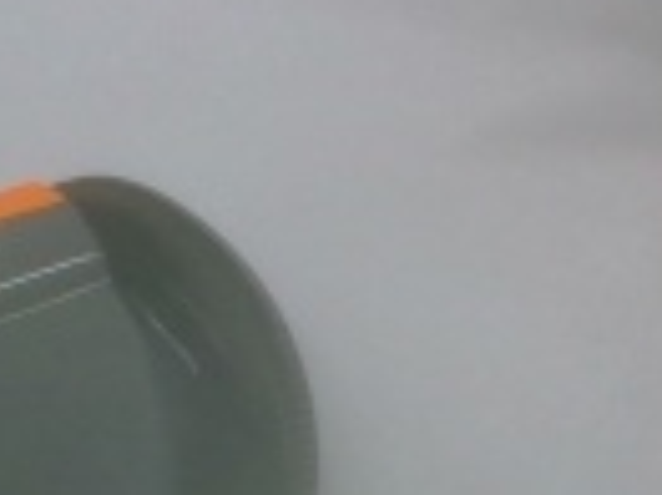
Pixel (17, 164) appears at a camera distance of 26.8 centimetres.
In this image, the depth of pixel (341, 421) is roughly 21.4 centimetres.
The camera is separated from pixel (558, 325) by 24.8 centimetres.
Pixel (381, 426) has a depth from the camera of 21.5 centimetres.
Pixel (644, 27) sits 38.4 centimetres from the camera.
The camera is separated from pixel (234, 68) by 32.0 centimetres.
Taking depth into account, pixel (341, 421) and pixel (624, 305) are 8.1 centimetres apart.
